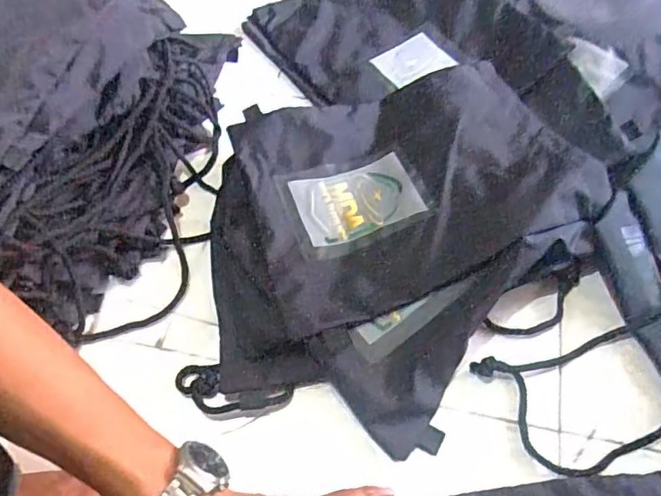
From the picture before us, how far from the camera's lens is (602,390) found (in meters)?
0.497

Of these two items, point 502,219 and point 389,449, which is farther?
point 502,219

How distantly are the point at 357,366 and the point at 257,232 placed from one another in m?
0.183

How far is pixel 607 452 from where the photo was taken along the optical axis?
1.525 feet

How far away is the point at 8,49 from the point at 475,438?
2.119 feet

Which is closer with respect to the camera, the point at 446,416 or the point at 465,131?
the point at 446,416

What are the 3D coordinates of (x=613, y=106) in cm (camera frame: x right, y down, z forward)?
(33.9, -16.9, 64.4)

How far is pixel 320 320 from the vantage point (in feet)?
1.742

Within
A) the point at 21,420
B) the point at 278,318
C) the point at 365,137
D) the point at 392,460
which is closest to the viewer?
the point at 21,420

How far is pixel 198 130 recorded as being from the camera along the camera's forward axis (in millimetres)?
686

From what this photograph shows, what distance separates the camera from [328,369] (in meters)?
0.513

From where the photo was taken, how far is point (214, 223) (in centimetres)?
60.4

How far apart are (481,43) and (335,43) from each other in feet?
0.685

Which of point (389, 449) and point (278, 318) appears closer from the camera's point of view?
point (389, 449)

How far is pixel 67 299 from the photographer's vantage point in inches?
22.22

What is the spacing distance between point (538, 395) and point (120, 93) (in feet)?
1.765

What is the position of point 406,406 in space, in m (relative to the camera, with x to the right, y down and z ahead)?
(0.070, 0.145, 0.493)

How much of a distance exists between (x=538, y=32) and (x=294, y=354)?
51.2 centimetres

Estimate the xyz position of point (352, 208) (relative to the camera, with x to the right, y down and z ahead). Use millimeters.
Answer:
(24, -44, 596)

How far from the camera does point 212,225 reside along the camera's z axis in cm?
60.3

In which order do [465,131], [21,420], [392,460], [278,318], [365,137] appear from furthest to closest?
[365,137] > [465,131] > [278,318] > [392,460] > [21,420]

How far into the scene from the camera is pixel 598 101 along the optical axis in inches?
25.36

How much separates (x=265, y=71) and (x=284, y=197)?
0.826 ft
